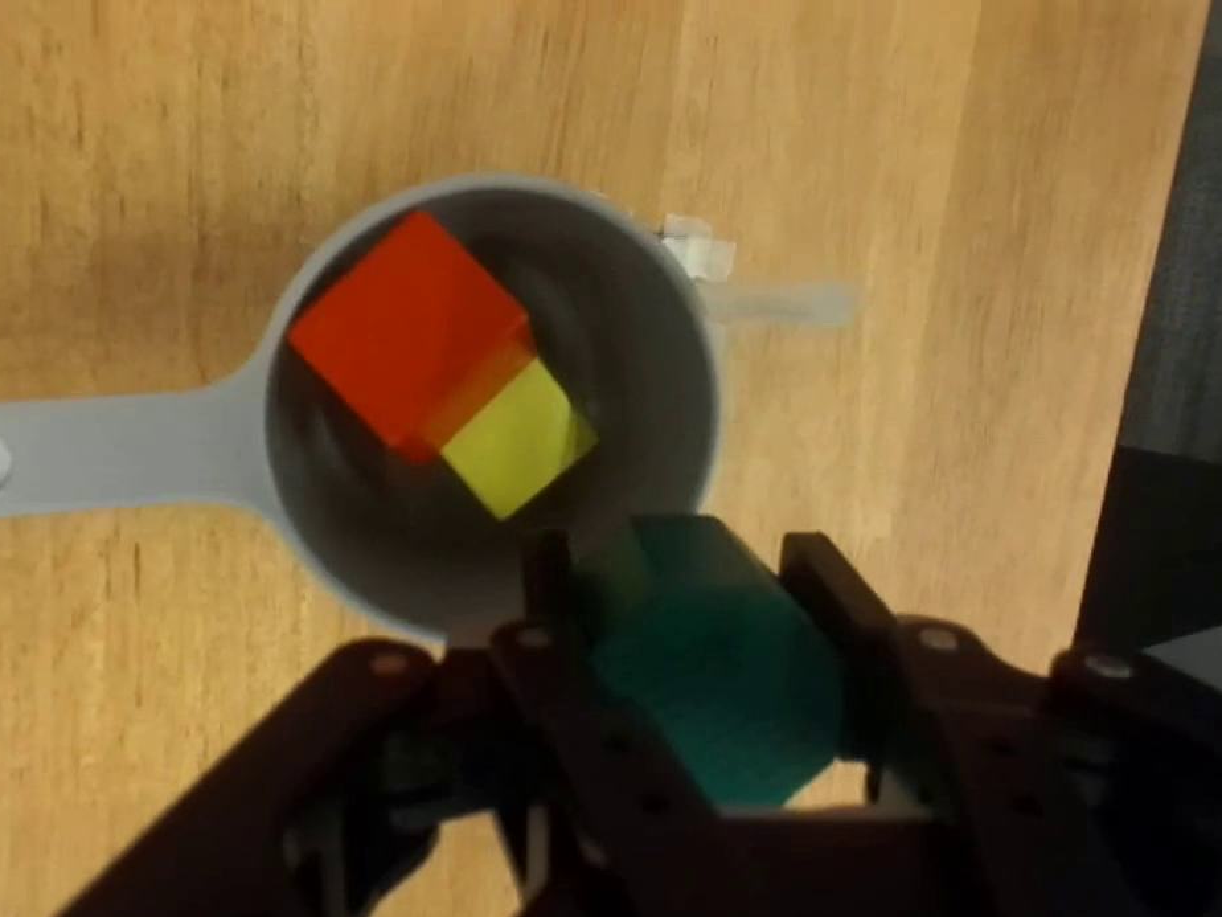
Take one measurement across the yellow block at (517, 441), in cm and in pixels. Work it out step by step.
Actual size ≈ 2.7 cm
Opposite edges: (467, 486), (566, 398)
Apparent size = √((566 − 467)² + (486 − 398)²) = 132 px
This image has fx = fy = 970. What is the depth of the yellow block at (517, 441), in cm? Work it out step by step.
Depth = focal length × actual size ÷ apparent size = 970 × 2.7 ÷ 132 = 19.8 cm
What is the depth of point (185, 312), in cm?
21.4
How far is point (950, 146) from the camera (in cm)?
24.5
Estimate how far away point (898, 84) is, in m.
0.239
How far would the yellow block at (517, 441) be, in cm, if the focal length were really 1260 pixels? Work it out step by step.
Depth = focal length × actual size ÷ apparent size = 1260 × 2.7 ÷ 132 = 25.8 cm
